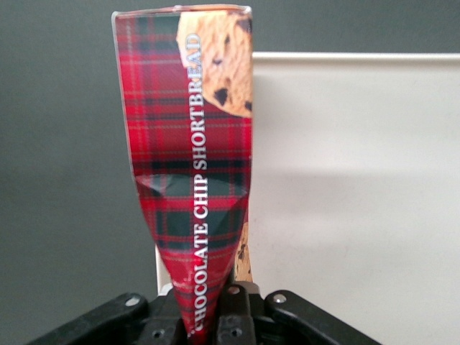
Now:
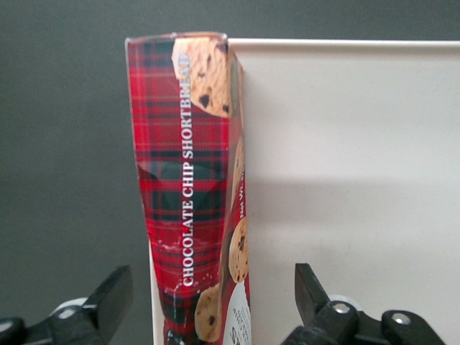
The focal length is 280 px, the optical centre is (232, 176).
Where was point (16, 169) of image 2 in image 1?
[27, 178]
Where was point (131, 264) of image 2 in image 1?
[138, 267]
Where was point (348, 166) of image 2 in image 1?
[346, 173]
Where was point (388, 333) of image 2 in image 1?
on the gripper
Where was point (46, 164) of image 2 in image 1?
[55, 173]
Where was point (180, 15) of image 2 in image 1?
hidden
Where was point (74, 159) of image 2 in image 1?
[82, 168]
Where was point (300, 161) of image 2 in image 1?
[299, 169]
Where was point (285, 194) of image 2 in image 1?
[285, 200]
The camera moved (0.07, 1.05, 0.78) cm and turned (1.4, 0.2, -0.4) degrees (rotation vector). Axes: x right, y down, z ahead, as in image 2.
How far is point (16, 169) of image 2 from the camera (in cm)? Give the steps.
In image 1: (27, 178)
Lens distortion: small
Without the rotation = (27, 178) rotated by (-1.4, -0.2, 0.4) degrees = (25, 183)
Shift in y = 183 - 169 = 14 px
Pixels from centre = 183 - 176 = 7 px
Depth = (focal length · move down - pixels from centre · move ahead) / shift = (280 · 1.05 - 7 · 0.78) / 14 = (294 - 5.46) / 14 = 288.54 / 14 = 20.6 cm
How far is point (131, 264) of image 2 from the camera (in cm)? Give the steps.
In image 1: (138, 267)
Lens distortion: small
Without the rotation = (138, 267) rotated by (-1.4, -0.2, 0.4) degrees = (135, 274)
Shift in y = 274 - 264 = 10 px
Pixels from centre = 274 - 176 = 98 px
Depth = (focal length · move down - pixels from centre · move ahead) / shift = (280 · 1.05 - 98 · 0.78) / 10 = (294 - 76.44) / 10 = 217.56 / 10 = 21.8 cm
